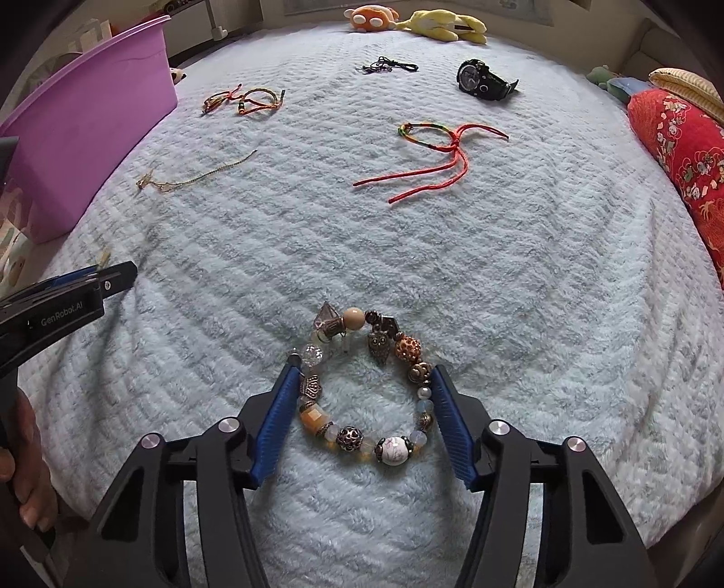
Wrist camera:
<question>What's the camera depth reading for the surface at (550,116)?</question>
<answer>241 mm.</answer>
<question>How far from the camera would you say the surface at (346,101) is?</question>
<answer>223 mm.</answer>
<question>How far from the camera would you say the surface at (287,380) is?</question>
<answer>102 mm.</answer>
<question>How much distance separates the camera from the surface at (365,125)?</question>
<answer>199 mm.</answer>
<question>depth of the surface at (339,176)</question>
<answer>169 mm.</answer>
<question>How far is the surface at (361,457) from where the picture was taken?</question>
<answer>101 mm.</answer>
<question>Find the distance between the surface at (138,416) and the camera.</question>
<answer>103 mm.</answer>
